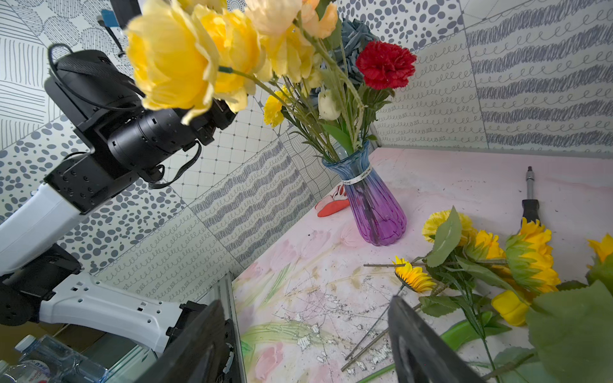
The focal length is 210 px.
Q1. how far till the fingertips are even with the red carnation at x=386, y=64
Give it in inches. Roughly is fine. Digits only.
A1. 9

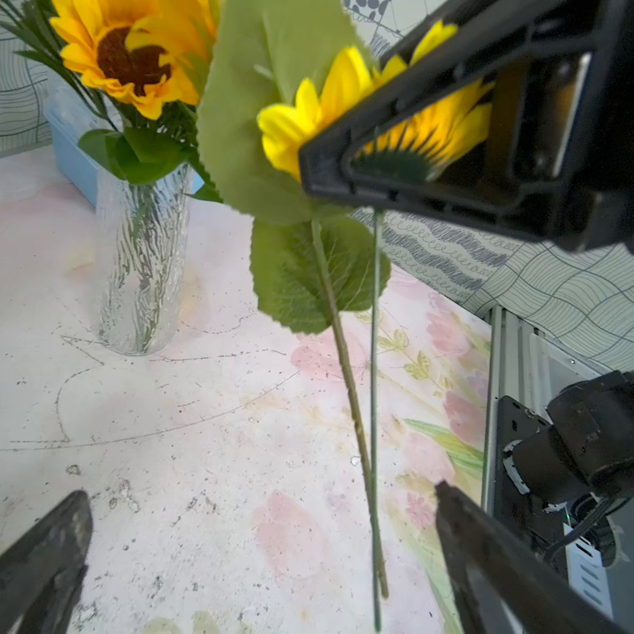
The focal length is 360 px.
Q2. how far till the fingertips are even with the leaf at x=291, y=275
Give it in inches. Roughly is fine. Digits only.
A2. 3

